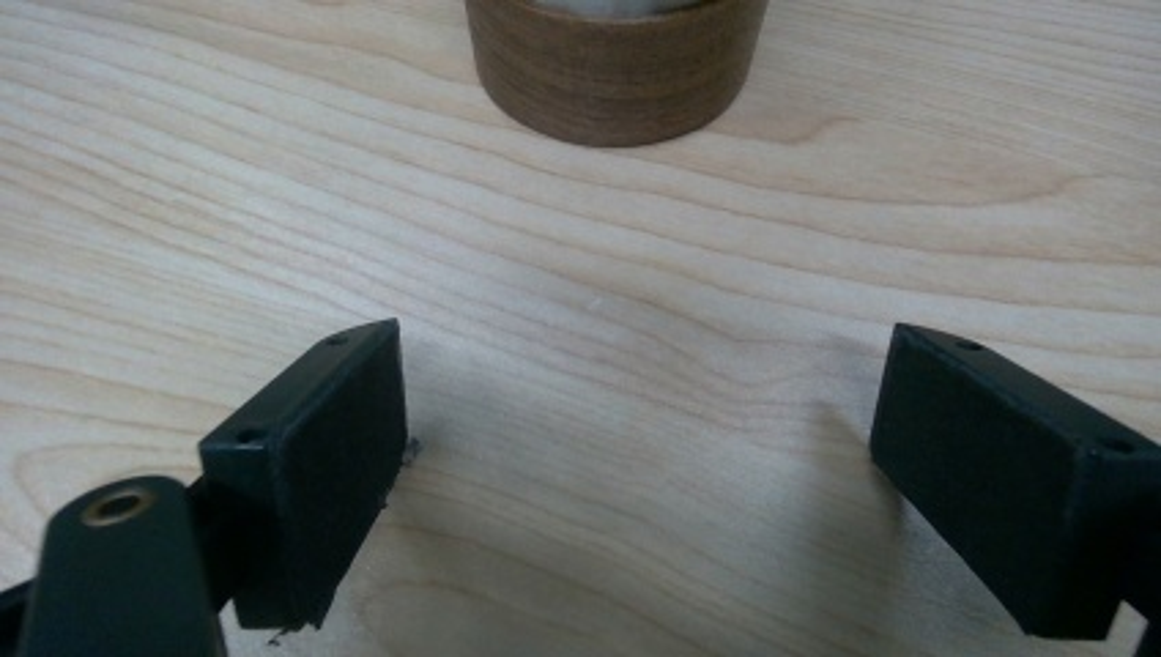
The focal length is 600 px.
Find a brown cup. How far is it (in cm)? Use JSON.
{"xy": [606, 78], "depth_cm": 11.9}
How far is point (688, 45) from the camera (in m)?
0.12
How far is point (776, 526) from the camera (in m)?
0.10
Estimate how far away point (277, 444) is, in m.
0.06
